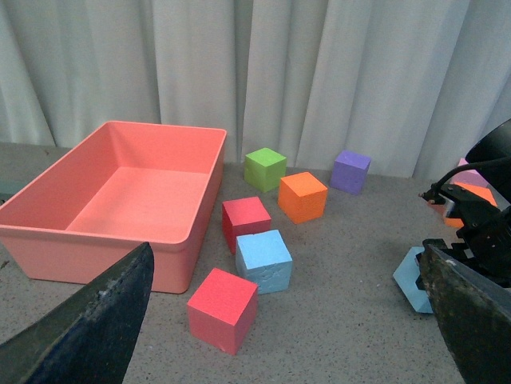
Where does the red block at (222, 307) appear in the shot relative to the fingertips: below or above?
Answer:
below
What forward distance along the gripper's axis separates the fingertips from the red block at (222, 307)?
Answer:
15.5 centimetres
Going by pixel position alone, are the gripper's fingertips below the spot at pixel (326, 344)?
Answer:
no
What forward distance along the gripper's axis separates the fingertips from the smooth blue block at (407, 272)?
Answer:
21.9 centimetres
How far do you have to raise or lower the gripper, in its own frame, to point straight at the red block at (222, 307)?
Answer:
down by 20.4 centimetres
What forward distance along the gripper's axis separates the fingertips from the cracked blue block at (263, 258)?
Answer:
23.3 centimetres
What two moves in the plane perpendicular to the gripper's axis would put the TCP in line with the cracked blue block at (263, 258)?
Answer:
right by 0.1 centimetres, down by 20.3 centimetres
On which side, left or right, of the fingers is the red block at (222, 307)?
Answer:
left
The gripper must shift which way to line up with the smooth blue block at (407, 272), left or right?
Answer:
right
